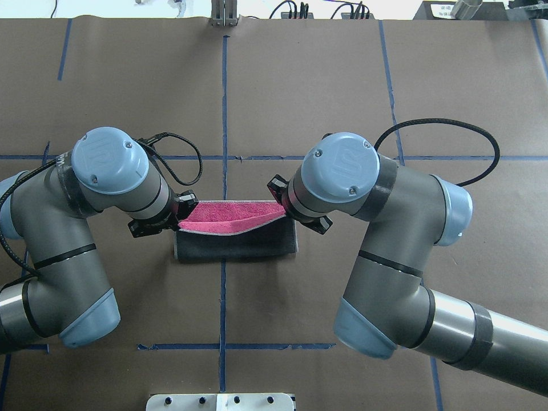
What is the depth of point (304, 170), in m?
0.467
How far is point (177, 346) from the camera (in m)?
0.756
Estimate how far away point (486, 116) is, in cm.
94.0
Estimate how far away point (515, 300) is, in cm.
79.2
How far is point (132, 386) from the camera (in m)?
0.732
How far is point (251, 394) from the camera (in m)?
0.711
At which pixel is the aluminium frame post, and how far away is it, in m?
(224, 12), 0.992 m
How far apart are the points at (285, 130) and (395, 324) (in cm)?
57.5
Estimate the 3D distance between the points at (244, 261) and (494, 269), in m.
0.510
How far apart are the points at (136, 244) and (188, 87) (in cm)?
39.9
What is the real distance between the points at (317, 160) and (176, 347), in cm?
49.7
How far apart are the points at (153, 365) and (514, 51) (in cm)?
113.7
